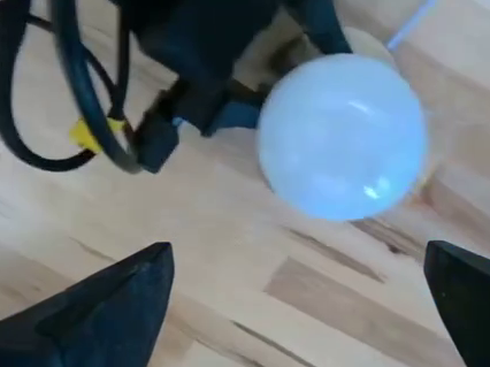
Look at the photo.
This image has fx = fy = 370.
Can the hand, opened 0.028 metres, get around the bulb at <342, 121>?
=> No.
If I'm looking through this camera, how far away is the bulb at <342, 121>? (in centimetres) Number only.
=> 12.1
